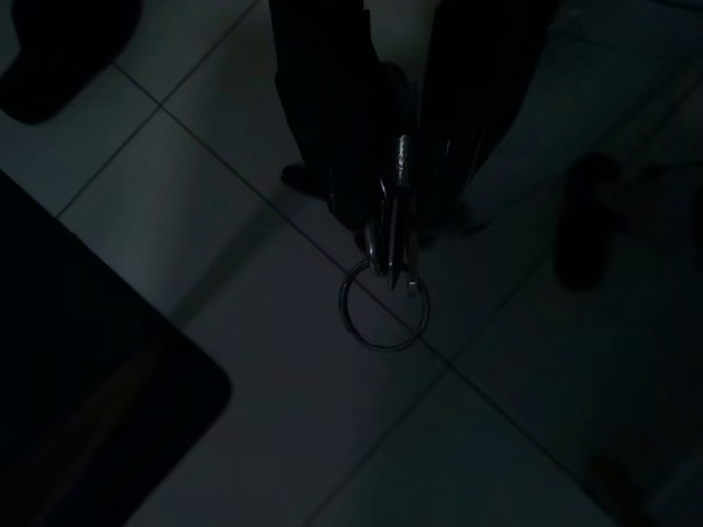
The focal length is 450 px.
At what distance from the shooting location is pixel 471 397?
1.952ft

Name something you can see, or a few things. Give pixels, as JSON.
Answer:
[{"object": "round key ring", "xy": [385, 311]}]

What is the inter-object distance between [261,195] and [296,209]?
5.4cm

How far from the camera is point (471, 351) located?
593mm

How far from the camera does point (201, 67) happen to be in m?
0.671

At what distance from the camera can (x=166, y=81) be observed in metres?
0.674

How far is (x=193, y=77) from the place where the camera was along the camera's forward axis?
2.199ft

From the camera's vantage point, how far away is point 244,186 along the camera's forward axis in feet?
2.105

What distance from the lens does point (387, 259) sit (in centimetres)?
9.1

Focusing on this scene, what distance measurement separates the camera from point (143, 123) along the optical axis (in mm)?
667

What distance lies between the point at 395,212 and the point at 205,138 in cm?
64.2

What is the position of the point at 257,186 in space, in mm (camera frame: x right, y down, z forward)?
(-136, -104, 642)

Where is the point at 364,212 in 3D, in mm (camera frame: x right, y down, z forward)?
(2, -9, 83)
